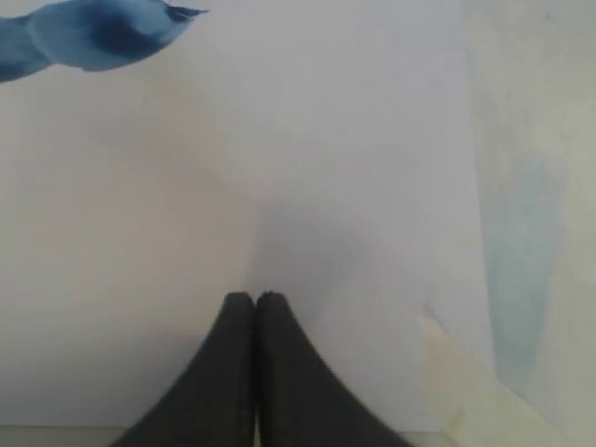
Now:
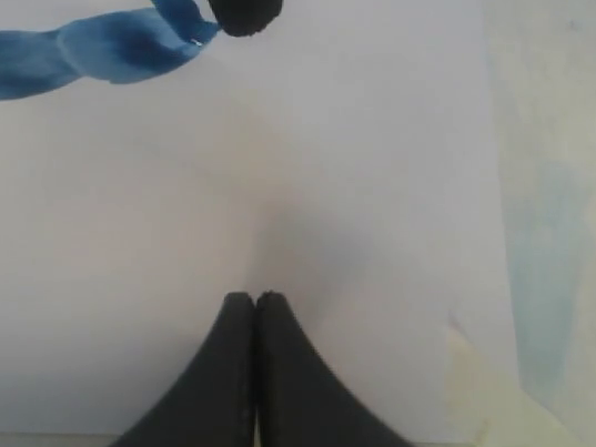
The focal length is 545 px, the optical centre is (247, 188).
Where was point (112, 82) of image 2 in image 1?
[85, 70]
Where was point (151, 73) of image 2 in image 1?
[126, 60]
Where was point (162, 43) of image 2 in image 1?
[137, 29]
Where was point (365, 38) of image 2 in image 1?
[346, 25]
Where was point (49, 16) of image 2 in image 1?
[20, 0]
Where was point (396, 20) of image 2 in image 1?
[377, 7]
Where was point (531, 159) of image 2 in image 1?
[510, 148]
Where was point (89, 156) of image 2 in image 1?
[61, 146]
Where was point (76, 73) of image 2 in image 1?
[47, 60]
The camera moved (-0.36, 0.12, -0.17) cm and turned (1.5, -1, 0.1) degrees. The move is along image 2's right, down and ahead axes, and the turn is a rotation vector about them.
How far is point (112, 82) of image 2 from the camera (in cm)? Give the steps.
In image 1: (85, 70)
Lens distortion: small
Corrected for the turn = (85, 70) rotated by (-1.5, 1, -0.1) degrees = (96, 86)
Shift in x = 96 - 112 = -16 px
Pixels from centre = 96 - 247 = -151 px
Depth = (focal length * move right - pixels from centre * move ahead) / shift = (545 * (-0.36) - (-151) * (-0.17)) / (-16) = (-196.2 - 25.67) / (-16) = -221.87 / (-16) = 13.9 cm
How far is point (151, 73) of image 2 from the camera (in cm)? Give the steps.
In image 1: (126, 60)
Lens distortion: small
Corrected for the turn = (126, 60) rotated by (-1.5, 1, -0.1) degrees = (136, 76)
Shift in x = 136 - 151 = -15 px
Pixels from centre = 136 - 247 = -111 px
Depth = (focal length * move right - pixels from centre * move ahead) / shift = (545 * (-0.36) - (-111) * (-0.17)) / (-15) = (-196.2 - 18.87) / (-15) = -215.07 / (-15) = 14.3 cm
